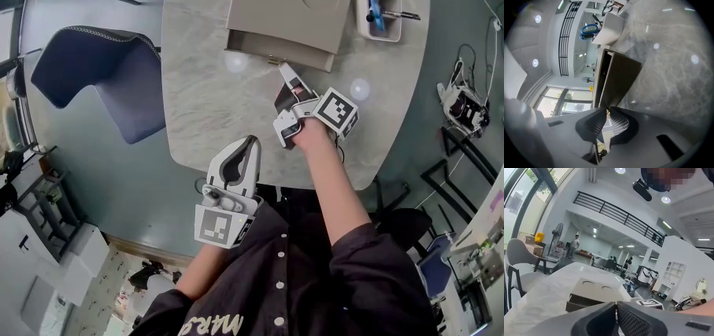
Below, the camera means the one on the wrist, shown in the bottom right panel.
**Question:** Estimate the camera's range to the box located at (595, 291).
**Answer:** About 1.2 feet.

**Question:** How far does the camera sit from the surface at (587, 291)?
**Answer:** About 1.1 feet.

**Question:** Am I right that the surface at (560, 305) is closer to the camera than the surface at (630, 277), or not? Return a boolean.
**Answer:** True

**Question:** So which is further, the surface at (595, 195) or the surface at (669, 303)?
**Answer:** The surface at (595, 195).

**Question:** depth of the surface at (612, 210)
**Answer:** About 14.2 feet.

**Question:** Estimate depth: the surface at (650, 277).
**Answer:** About 12.9 feet.

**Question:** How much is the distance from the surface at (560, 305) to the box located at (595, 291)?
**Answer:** About 0.6 feet.

